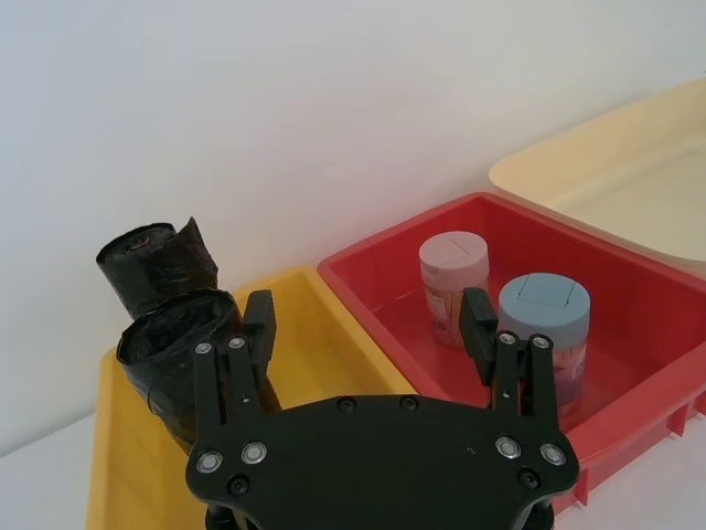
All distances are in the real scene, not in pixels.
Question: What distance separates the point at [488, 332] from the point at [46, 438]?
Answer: approximately 0.401 metres

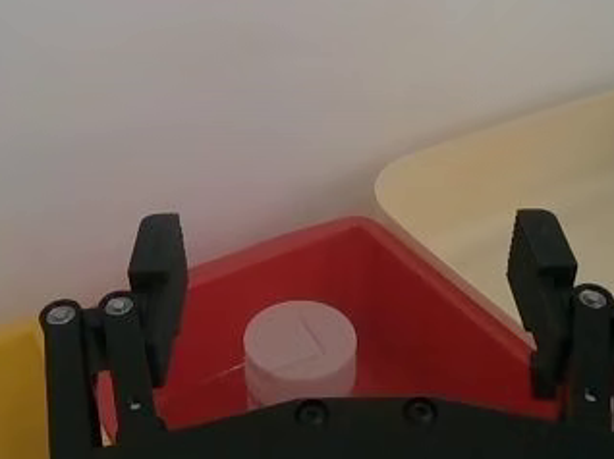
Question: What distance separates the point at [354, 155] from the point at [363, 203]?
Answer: approximately 0.040 metres

